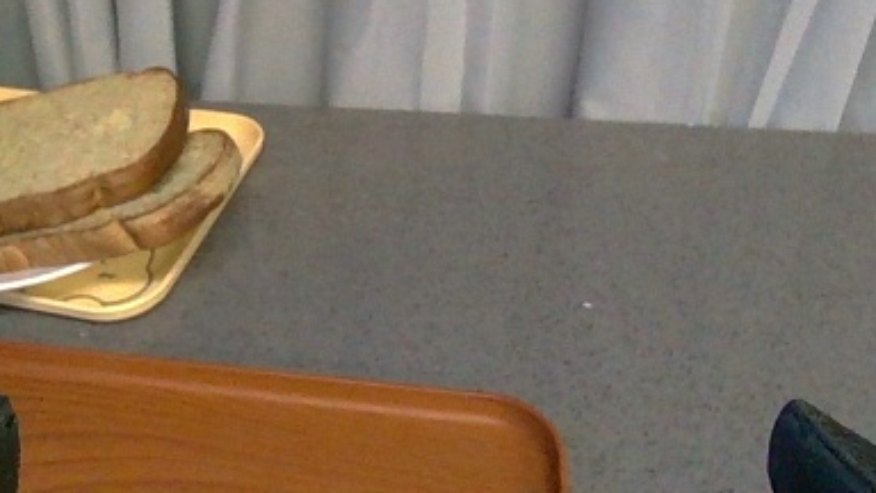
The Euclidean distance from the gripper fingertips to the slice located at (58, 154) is 16 inches.
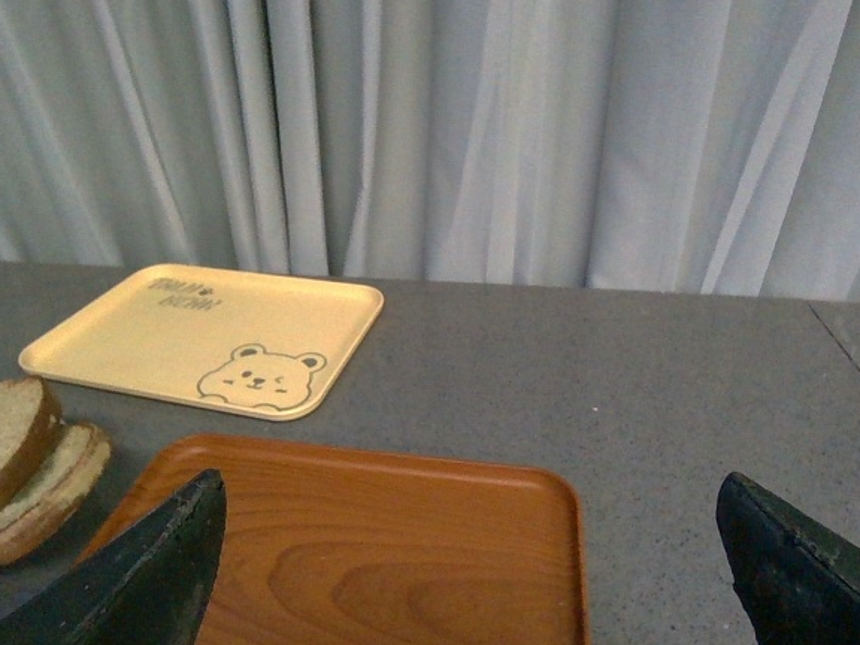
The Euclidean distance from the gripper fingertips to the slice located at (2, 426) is 15 inches.
